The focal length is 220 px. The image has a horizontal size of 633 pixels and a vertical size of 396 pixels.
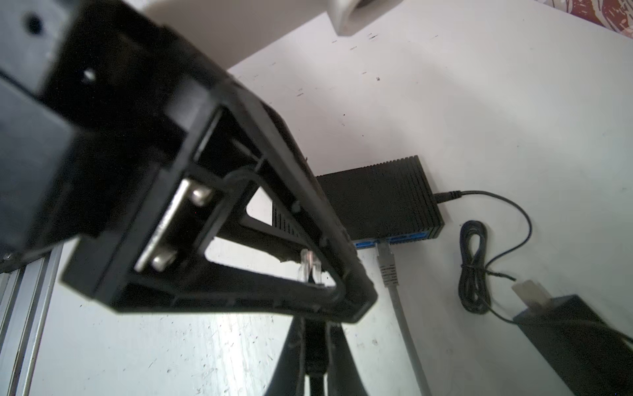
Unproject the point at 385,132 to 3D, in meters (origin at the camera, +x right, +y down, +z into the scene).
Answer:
(0.081, -0.067, 0.257)

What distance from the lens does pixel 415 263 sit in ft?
0.609

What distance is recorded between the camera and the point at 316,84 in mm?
323

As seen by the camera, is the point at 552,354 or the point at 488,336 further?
the point at 488,336

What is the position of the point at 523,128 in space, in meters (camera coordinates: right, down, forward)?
(0.212, -0.063, 0.227)

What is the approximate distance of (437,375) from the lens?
15.0cm

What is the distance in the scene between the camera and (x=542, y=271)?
16.6 centimetres

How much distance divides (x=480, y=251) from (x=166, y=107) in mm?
205

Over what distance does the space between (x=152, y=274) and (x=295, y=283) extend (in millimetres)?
43

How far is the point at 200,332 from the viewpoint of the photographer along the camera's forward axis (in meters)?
0.193

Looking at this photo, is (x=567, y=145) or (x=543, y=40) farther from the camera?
(x=543, y=40)

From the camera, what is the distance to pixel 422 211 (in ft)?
0.584

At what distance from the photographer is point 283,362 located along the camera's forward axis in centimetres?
6.7

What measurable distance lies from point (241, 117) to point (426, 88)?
0.298 metres

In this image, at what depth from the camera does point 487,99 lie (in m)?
0.252

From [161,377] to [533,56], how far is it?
1.643 feet

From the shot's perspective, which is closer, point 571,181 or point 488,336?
point 488,336

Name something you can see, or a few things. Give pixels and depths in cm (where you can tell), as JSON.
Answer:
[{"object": "grey booted connector", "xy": [385, 261], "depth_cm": 17.5}, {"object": "plug", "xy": [310, 267]}, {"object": "thin black cable", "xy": [315, 363]}]
